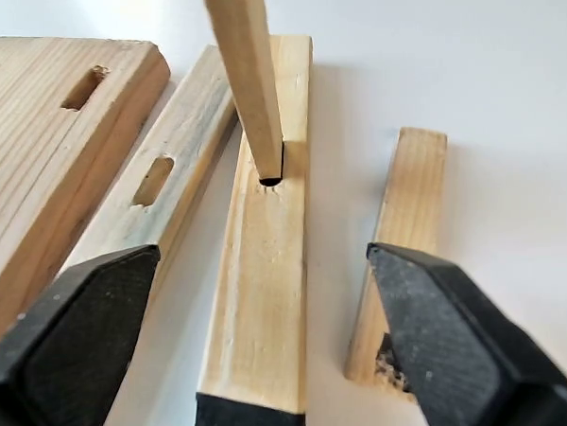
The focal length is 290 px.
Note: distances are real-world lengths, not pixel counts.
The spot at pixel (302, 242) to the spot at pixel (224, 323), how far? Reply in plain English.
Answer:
Straight-line distance, the spot at pixel (302, 242) to the spot at pixel (224, 323): 40 millimetres.
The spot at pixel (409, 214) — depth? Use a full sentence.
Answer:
By my estimate, the spot at pixel (409, 214) is 129 millimetres from the camera.
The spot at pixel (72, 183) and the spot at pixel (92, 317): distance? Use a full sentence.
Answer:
The actual distance between the spot at pixel (72, 183) and the spot at pixel (92, 317) is close to 105 millimetres.
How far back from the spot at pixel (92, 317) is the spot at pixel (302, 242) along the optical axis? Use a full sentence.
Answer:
Subtracting the depth of the spot at pixel (92, 317) from that of the spot at pixel (302, 242) gives 47 millimetres.
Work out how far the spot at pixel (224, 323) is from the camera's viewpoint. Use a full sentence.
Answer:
The estimated depth of the spot at pixel (224, 323) from the camera is 94 millimetres.
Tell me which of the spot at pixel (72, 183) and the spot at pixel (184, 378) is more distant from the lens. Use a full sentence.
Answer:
Out of the spot at pixel (72, 183) and the spot at pixel (184, 378), the one further from the camera is the spot at pixel (72, 183).
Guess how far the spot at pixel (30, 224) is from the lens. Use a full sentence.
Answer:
The camera sees the spot at pixel (30, 224) at a depth of 121 millimetres.
